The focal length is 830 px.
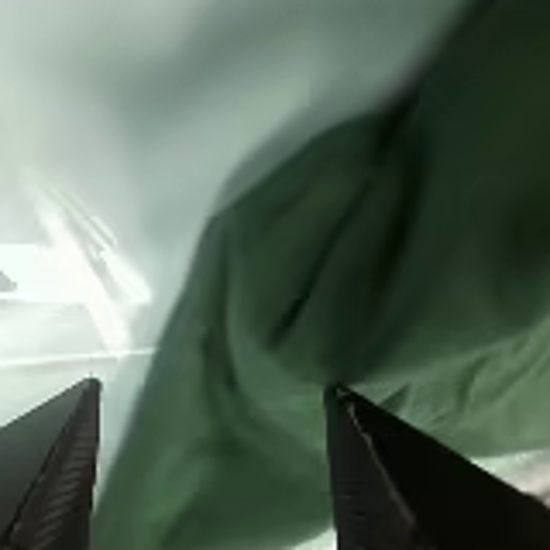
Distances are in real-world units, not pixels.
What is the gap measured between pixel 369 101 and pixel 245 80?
0.143ft

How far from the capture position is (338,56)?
191 mm

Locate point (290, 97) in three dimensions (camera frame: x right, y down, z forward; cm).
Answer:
(0.3, -4.0, 18.9)

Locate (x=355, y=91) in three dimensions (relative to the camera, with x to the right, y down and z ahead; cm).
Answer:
(2.0, -4.5, 20.2)

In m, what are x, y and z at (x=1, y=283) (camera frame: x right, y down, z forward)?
(-0.056, 0.002, 0.168)

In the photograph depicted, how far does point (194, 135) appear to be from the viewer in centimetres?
17.7

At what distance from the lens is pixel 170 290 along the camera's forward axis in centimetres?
20.4

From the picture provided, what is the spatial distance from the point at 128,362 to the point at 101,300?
0.089 feet

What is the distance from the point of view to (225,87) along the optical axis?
6.87 inches

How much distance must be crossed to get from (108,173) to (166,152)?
0.014 m

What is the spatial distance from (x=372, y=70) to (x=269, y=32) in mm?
37

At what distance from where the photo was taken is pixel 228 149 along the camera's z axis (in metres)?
0.186

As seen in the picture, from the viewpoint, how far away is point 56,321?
18.5 cm

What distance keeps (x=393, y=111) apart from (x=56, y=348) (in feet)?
0.346

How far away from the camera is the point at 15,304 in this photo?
0.174m

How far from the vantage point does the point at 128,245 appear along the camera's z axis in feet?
0.607

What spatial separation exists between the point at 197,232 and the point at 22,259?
0.148ft

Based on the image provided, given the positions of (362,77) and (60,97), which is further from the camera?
(362,77)

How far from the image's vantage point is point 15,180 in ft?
0.506

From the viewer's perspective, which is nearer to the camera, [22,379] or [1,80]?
[1,80]
